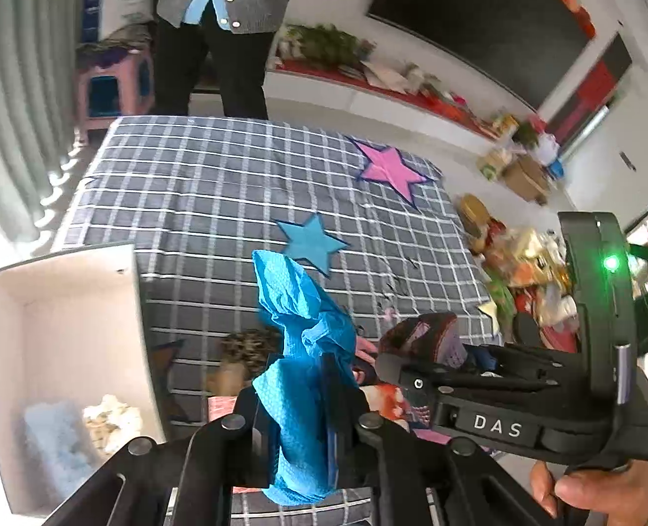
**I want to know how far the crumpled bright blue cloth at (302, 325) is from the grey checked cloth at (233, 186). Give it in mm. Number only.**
436

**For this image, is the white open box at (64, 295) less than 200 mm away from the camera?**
no

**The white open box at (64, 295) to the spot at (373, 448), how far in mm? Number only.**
424

